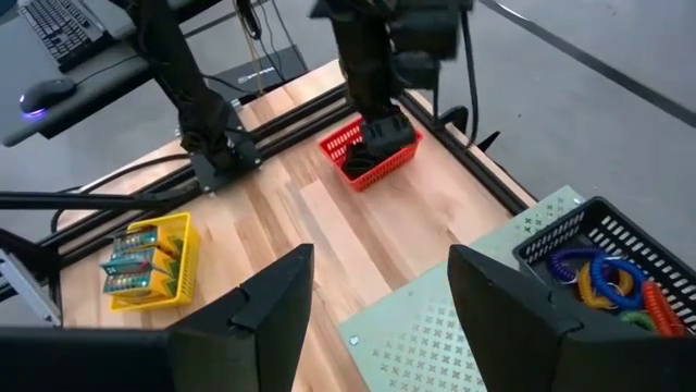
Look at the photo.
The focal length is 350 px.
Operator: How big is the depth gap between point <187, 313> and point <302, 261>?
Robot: 18.7 inches.
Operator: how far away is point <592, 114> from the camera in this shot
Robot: 66.6 inches.
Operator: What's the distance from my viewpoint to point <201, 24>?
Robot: 104.9 inches.
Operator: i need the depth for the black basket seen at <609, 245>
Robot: 14.2 inches.
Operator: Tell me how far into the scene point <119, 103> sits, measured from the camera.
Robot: 88.5 inches.
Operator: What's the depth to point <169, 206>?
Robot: 26.3 inches.
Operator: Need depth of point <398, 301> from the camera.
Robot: 15.2 inches.
